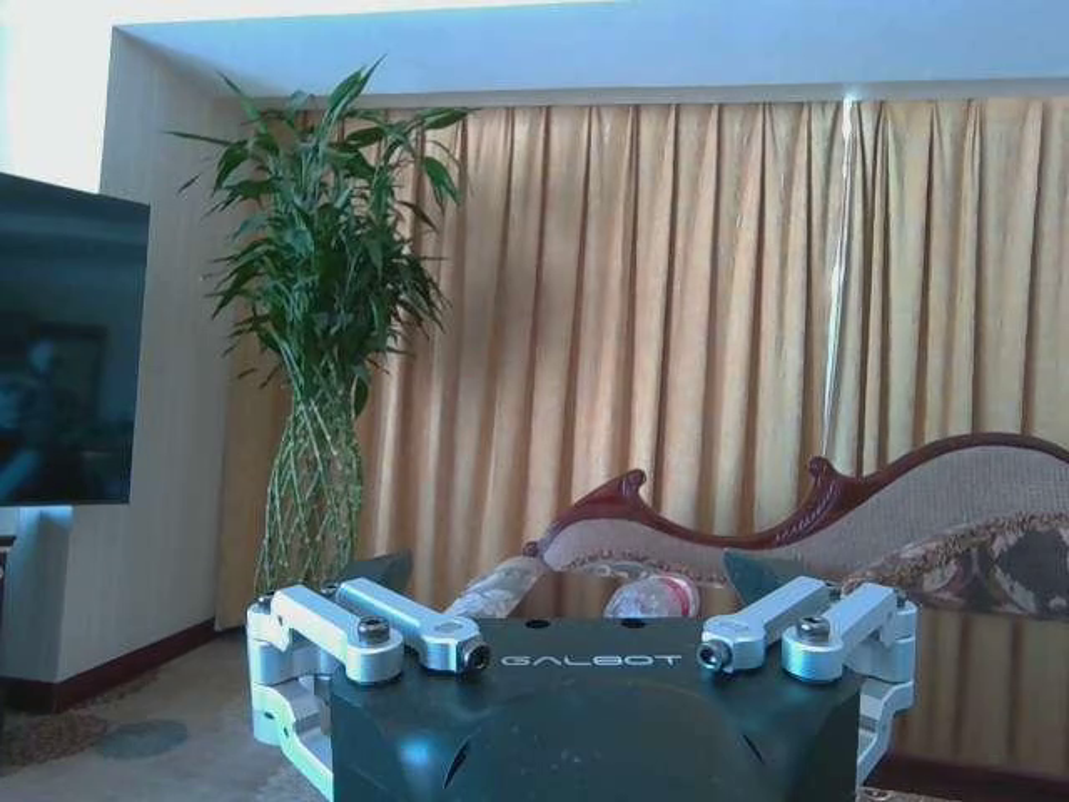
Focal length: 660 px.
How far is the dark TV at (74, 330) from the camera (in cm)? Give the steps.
Real span ≈ 92.6 cm
Opposite edges: (74, 191), (74, 503)
Apparent span = 503 − 191 = 312 px
Distance = focal length × real span ÷ apparent span = 660 × 92.6 ÷ 312 = 195.9 cm
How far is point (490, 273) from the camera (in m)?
2.732
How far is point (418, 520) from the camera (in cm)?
273.8
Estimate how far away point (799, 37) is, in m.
2.013
